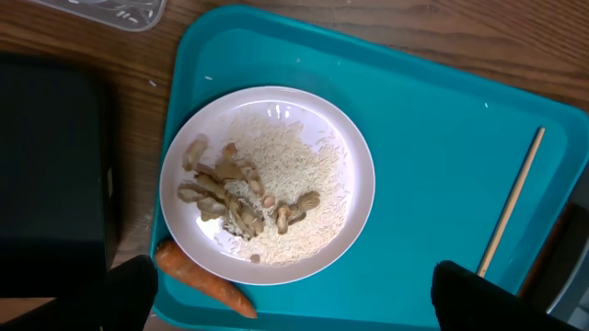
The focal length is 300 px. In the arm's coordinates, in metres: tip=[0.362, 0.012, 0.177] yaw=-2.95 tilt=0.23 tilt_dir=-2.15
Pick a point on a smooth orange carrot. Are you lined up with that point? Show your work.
Smooth orange carrot: at (203, 278)
Spot straight below the gripper: (262, 149)
Error right in the picture ≈ -0.057 m
Error up in the picture ≈ -0.117 m
Picture right, in the arm's axes = (cos(yaw), sin(yaw)) = (cos(-2.95), sin(-2.95)) = (-0.982, -0.190)
Picture up, in the arm's axes = (-sin(yaw), cos(yaw)) = (0.190, -0.982)
Move = error right · picture right + error up · picture up = -0.057 · (-0.982, -0.190) + (-0.117) · (0.190, -0.982) = (0.034, 0.126) m
Target = tip + move = (0.362, 0.012) + (0.034, 0.126) = (0.396, 0.138) m
Distance to move = √(0.034² + 0.126²) = 0.131 m
Lined up (within 0.02 m)? 0.131 ≥ 0.02, so no
